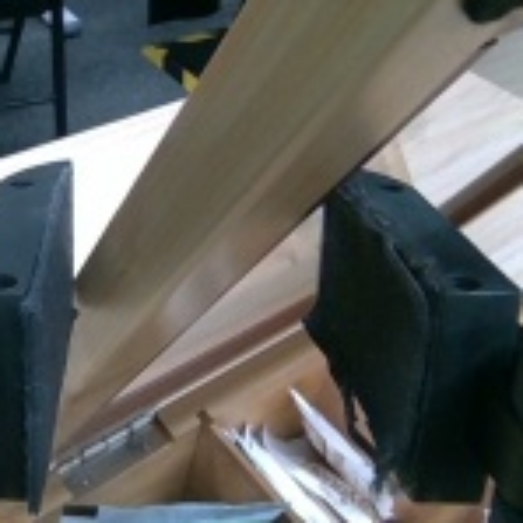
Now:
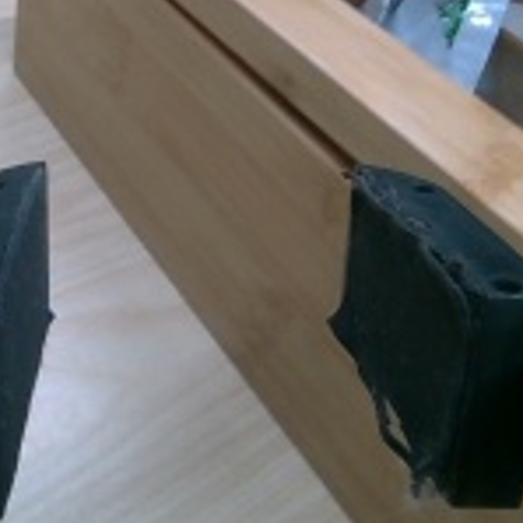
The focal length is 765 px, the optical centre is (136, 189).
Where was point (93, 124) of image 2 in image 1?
out of view
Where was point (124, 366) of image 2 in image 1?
out of view
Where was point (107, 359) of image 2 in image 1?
out of view
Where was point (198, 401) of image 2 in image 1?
out of view
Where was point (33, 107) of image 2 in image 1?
out of view
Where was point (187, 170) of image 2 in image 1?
out of view
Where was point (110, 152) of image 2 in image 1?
out of view
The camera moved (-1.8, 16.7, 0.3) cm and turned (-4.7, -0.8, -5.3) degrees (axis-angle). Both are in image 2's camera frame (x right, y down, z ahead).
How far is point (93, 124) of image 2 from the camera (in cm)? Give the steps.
Same point in image 1: out of view, so can't triangulate
Depth by eye: about 23.5 cm
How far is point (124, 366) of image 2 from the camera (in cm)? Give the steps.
Same point in image 1: out of view, so can't triangulate
Depth by eye: about 19.6 cm
